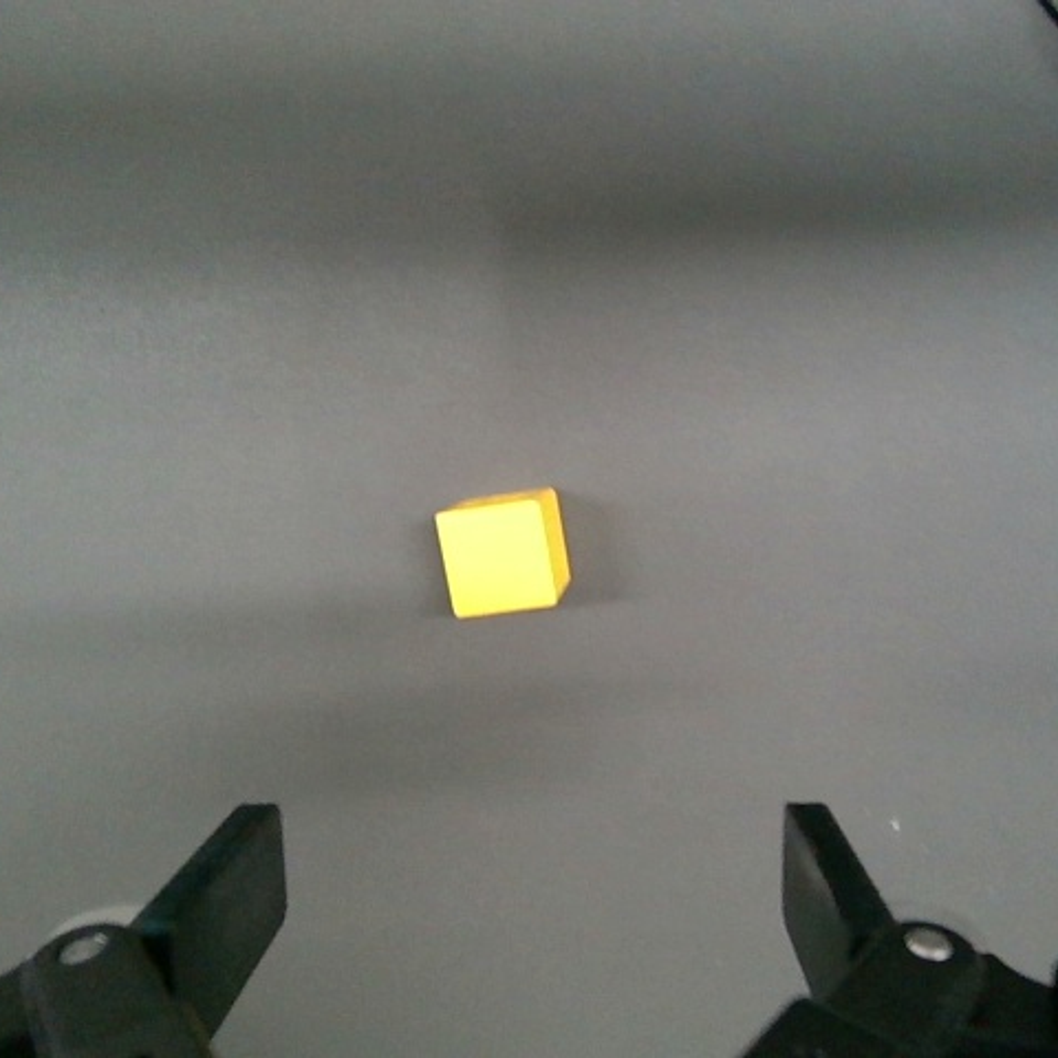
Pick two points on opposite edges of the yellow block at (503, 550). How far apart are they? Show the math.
True span ≈ 5.3 cm
Edges: (496, 498), (512, 611)
Span in the image = √((512 − 496)² + (611 − 498)²) = 114 px
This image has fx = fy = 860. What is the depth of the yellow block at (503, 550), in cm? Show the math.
Distance = focal length × true span / span in the image = 860 × 5.3 / 114 = 40.0 cm
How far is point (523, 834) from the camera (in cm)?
46.3
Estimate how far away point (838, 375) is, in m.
0.425
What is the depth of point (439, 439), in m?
0.433
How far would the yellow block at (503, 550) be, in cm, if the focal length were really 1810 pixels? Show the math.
Distance = focal length × true span / span in the image = 1810 × 5.3 / 114 = 84.1 cm
